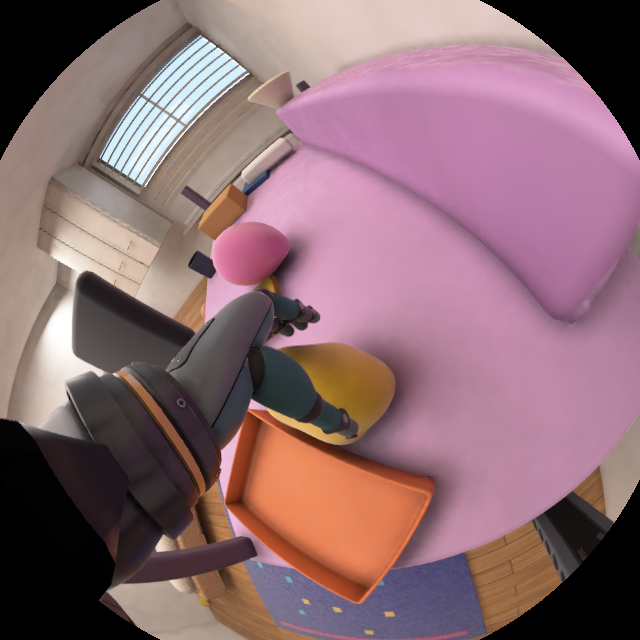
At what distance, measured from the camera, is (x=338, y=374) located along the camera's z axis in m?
0.195

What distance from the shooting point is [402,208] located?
1.128ft

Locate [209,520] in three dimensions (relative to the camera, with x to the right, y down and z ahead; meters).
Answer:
(-1.121, 2.035, 1.296)

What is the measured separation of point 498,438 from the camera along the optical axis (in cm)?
15.4

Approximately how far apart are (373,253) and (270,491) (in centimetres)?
44.7

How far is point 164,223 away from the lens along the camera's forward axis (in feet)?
6.466

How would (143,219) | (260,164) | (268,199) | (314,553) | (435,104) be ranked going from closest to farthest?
(435,104) < (314,553) < (268,199) < (260,164) < (143,219)

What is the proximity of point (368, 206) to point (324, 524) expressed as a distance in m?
0.569

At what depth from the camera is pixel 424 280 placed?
0.910 ft

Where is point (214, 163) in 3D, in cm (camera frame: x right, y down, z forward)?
(-129.2, -191.6, 192.8)

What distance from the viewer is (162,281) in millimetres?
2885

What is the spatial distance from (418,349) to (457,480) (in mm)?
174

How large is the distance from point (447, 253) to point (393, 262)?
0.087m

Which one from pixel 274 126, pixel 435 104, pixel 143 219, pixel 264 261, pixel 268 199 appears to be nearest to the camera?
pixel 435 104

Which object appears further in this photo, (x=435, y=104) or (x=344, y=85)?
(x=344, y=85)

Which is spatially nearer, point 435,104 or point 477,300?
point 435,104

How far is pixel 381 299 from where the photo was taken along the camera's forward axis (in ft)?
1.009

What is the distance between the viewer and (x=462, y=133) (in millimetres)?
119

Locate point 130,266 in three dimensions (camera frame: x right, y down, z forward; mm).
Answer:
(-2193, -619, 1759)

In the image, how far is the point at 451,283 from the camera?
9.92 inches

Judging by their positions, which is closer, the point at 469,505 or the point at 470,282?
the point at 469,505

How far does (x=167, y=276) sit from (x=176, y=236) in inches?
30.24

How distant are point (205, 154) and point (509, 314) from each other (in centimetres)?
301.1
